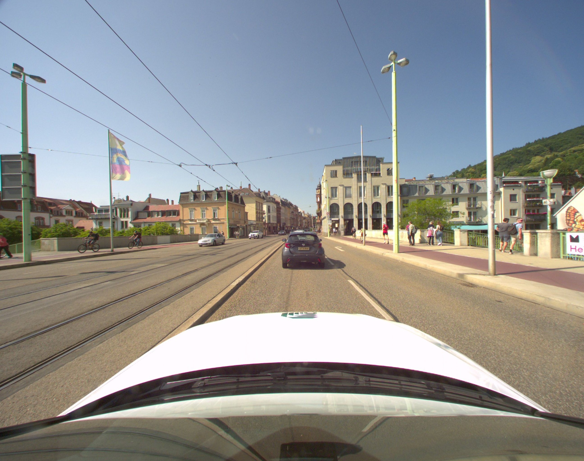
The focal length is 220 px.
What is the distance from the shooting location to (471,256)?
973 cm

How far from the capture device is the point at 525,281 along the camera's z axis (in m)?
5.26

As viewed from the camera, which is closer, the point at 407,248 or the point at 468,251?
the point at 468,251

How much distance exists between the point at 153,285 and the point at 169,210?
167 feet

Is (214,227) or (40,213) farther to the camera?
(40,213)

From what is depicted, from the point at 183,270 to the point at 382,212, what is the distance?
4234cm

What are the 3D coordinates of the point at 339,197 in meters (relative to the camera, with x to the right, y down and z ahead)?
(8.83, -6.51, 44.83)

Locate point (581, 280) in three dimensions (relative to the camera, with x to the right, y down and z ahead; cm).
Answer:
(681, 120, 522)

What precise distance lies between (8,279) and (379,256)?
15786 mm

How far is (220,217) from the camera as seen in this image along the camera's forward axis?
47.8 m

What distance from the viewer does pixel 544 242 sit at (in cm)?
880

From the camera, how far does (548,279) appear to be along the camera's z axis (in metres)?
5.43

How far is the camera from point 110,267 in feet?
30.5

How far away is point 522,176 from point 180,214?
7268 centimetres

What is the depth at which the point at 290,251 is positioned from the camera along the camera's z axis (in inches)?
330

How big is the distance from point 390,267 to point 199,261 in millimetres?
8825

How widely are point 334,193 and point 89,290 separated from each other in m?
42.5

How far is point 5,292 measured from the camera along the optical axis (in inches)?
220

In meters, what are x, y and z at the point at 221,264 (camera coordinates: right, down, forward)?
(-3.30, 1.54, 9.62)

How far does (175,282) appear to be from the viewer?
21.1 ft

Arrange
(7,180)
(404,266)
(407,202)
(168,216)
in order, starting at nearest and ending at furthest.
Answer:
(404,266)
(7,180)
(407,202)
(168,216)

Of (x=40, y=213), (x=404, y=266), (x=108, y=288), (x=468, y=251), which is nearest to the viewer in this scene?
(x=108, y=288)

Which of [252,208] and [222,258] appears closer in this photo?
[222,258]
